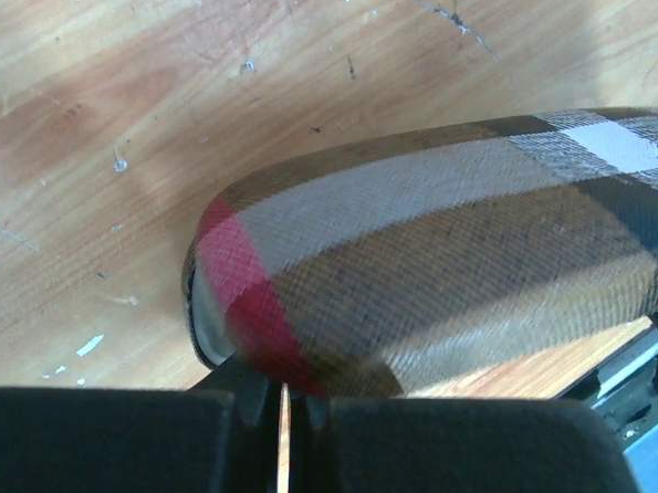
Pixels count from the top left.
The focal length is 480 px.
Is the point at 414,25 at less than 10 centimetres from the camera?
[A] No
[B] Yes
[A] No
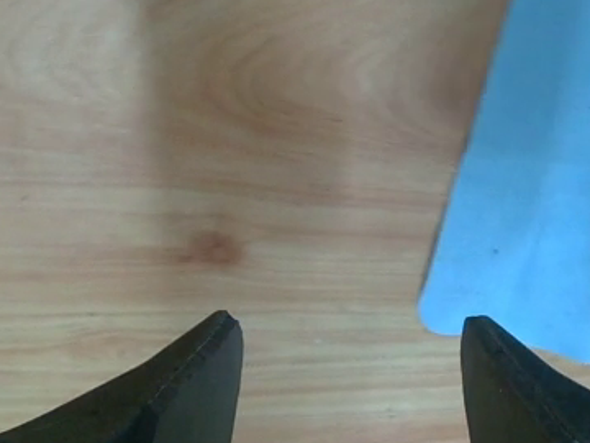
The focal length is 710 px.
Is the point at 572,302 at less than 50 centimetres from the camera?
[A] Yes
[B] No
[A] Yes
